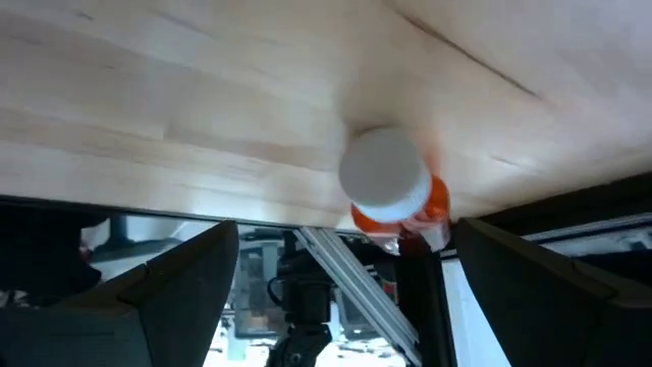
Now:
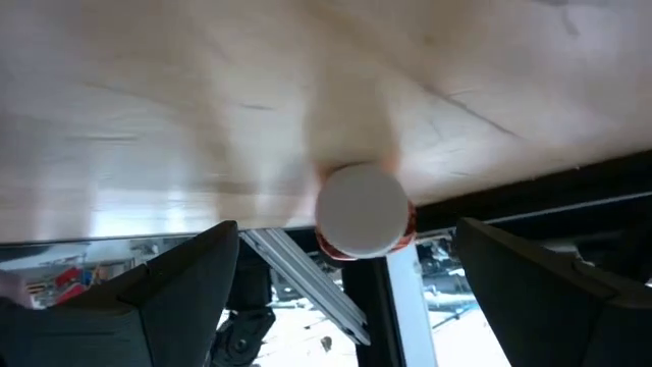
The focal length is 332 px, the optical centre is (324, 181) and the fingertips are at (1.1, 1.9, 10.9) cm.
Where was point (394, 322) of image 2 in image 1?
[449, 343]
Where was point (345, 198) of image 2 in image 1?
[369, 158]
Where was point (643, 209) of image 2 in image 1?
out of view
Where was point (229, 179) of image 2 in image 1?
[277, 141]
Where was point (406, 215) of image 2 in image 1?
[426, 188]
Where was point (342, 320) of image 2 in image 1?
[392, 334]
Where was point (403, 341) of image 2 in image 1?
[458, 364]
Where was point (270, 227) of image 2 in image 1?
[323, 227]
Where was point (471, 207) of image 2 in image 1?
[533, 216]
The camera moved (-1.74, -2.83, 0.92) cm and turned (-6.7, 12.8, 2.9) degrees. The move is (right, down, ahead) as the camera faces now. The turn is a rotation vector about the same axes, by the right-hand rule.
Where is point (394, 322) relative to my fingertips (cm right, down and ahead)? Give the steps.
Same point in image 1: (449, 343)
Lens distortion: small
With the camera's turn undone = (449, 343) rotated by (6.7, -12.8, -2.9) degrees = (372, 286)
Disparity in y = 286 - 322 = -36 px
Pixels from centre = 286 - 181 = 105 px
Depth = (focal length × move down - pixels from centre × move ahead) / disparity = (332 × (-2.83) - 105 × 0.92) / (-36) = (-939.56 - 96.6) / (-36) = -1036.16 / (-36) = 28.8 cm
Right of the camera ≈ 6.2 cm
Down from the camera ≈ 12.4 cm
From the fingertips = (right, down, depth) - fingertips = (6.2, 12.4, 28.8) - (1.1, 1.9, 10.9) = (5.1, 10.5, 17.9) cm
Between the fingers? no
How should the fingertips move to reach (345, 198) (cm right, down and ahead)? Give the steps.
Same point in image 1: (369, 158)
Lens distortion: small
With the camera's turn undone = (369, 158) rotated by (6.7, -12.8, -2.9) degrees = (292, 118)
Disparity in y = 118 - 198 = -80 px
Pixels from centre = 118 - 181 = -63 px
Depth = (focal length × move down - pixels from centre × move ahead) / disparity = (332 × (-2.83) - (-63) × 0.92) / (-80) = (-939.56 - (-57.96)) / (-80) = -881.6 / (-80) = 11.0 cm
Right of the camera = (x - centre x) × depth / focal length = (345 - 324) × 11.0 / 332 = 0.7 cm
Down from the camera = (y - centre y) × depth / focal length = (198 - 181) × 11.0 / 332 = 0.6 cm
From the fingertips = (right, down, depth) - fingertips = (0.7, 0.6, 11.0) - (1.1, 1.9, 10.9) = (-0.4, -1.3, 0.1) cm
Between the fingers? maybe
